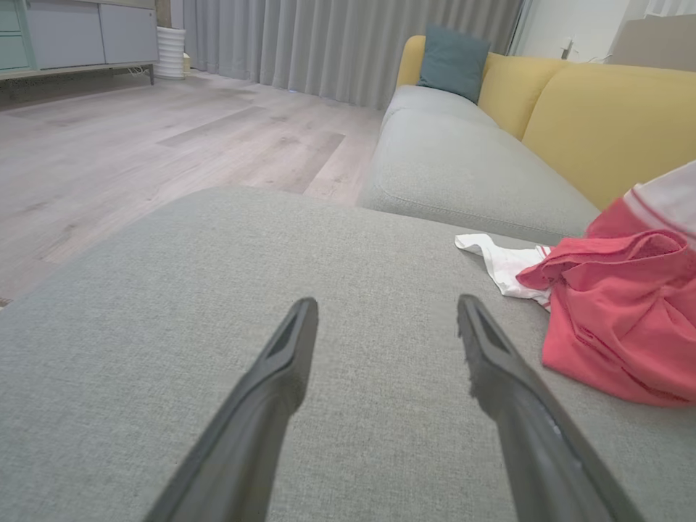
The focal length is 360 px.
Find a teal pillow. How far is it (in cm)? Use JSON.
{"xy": [454, 51], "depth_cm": 243.8}
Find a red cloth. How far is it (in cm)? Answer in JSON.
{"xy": [651, 312], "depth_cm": 25.8}
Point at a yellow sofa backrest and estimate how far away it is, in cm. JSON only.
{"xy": [615, 122], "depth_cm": 91.5}
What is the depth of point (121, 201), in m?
1.086
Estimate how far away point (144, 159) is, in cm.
138.7
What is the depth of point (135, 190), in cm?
116.4
